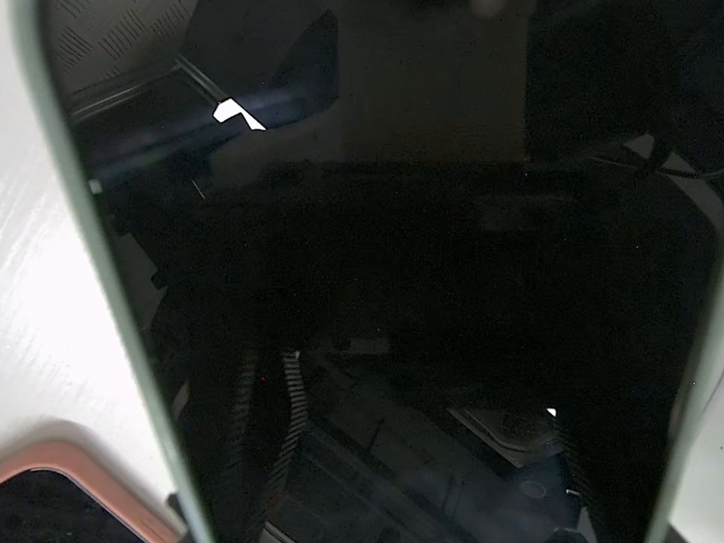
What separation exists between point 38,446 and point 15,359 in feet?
0.114

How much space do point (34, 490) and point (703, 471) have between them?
1.131 ft

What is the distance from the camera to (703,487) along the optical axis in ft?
0.996

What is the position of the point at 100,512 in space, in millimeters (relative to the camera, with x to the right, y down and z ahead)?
(-98, 86, 216)

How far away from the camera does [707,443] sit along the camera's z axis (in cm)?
28.8

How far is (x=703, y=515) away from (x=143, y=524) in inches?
13.01

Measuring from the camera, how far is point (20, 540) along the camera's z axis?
0.705ft

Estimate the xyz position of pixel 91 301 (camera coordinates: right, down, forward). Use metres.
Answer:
(-0.089, 0.009, 0.187)

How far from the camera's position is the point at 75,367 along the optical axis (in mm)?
196

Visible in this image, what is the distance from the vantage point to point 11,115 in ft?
0.521

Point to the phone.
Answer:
[418, 237]

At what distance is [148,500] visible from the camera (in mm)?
224

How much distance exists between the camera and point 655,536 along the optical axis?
0.074m

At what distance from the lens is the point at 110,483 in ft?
0.707
